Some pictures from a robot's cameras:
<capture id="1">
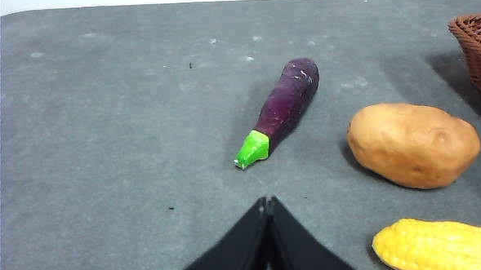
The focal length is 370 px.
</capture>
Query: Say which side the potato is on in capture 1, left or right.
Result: right
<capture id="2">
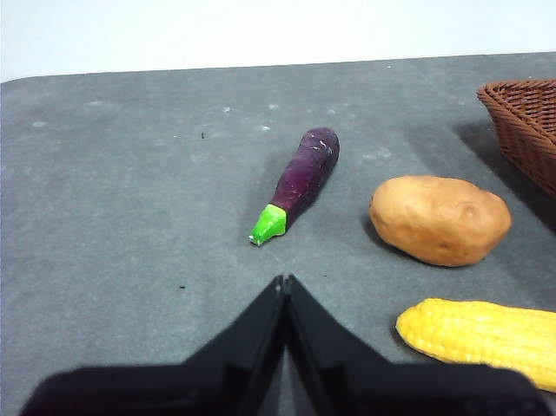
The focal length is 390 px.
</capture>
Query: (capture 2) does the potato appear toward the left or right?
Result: right
